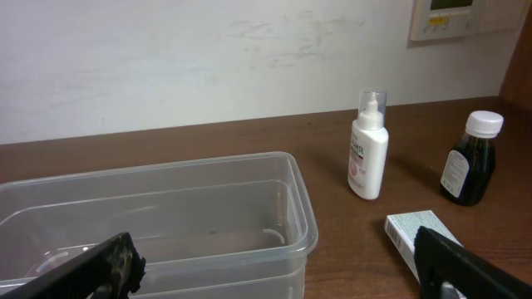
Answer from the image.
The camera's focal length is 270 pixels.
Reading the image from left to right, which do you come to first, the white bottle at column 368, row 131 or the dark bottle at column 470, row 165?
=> the white bottle
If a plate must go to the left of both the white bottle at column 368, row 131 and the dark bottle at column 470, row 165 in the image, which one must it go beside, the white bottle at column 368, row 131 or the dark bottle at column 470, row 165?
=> the white bottle
